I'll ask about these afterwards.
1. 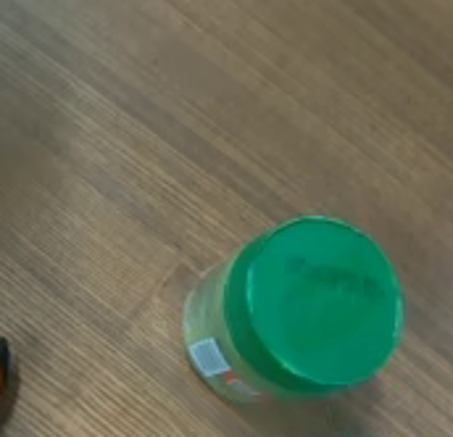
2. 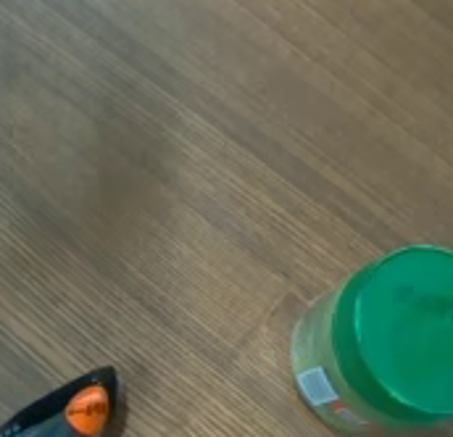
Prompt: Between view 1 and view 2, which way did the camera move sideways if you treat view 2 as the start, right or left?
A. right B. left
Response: A.

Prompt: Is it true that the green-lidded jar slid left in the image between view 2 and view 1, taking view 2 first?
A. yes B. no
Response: A.

